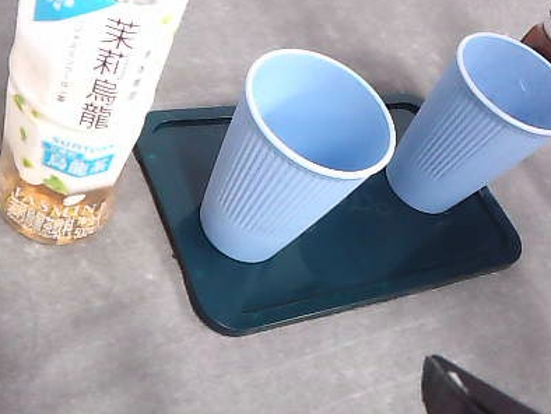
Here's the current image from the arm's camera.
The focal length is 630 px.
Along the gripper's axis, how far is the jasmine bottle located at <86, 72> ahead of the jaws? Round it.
About 0.15 m

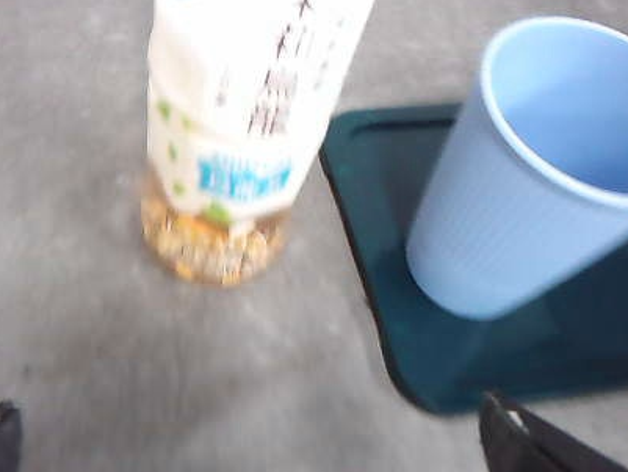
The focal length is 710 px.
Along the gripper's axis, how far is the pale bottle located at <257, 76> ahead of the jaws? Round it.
About 0.10 m

